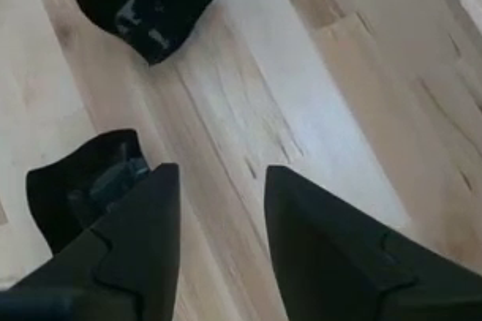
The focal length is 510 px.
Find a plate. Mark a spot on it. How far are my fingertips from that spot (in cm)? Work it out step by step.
Where the fingertips would meet: at (227, 189), depth ≈ 10.9 cm
Plate: at (82, 187), depth ≈ 36.3 cm
Ahead = object depth - fingertip depth = 36.3 - 10.9 = 25.4 cm
Right of the fingertips ≈ -7.8 cm
Down from the fingertips ≈ 4.2 cm
Straight-line distance = sqrt(ahead^2 + right^2 + down^2) = sqrt(25.4^2 + (-7.8)^2 + 4.2^2) = 26.9 cm
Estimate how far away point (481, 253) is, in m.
0.329
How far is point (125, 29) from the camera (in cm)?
38.4
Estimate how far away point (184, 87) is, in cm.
38.3
